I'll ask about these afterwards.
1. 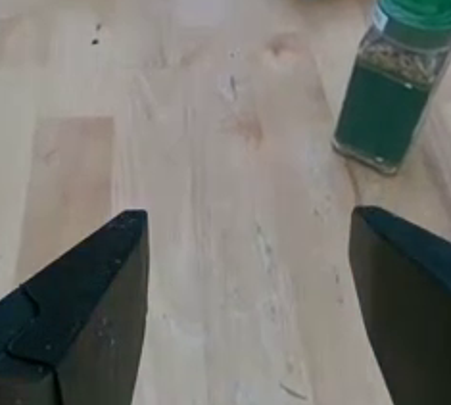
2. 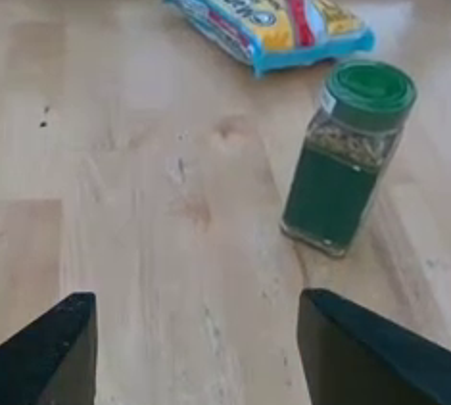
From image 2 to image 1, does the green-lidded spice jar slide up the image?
Yes.
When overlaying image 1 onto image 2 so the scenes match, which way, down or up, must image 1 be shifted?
Down.
